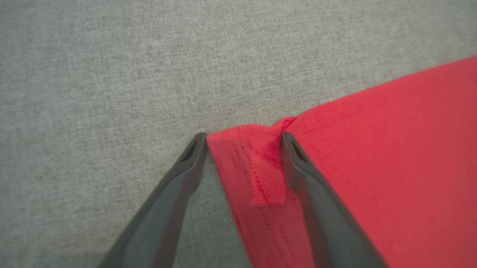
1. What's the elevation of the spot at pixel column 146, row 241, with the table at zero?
31 mm
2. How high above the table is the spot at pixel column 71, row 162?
0 mm
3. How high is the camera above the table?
92 mm
